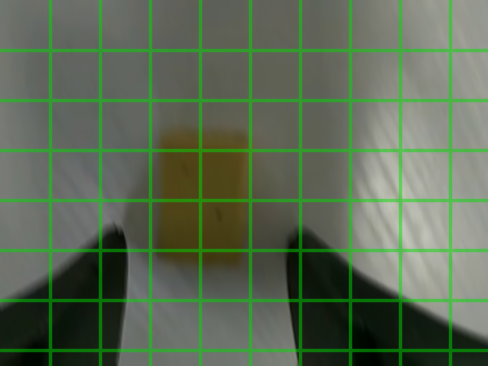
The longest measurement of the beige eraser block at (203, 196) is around 3.3 centimetres.
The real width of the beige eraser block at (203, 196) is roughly 2.1 centimetres.
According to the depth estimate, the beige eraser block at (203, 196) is 13.8 centimetres from the camera.
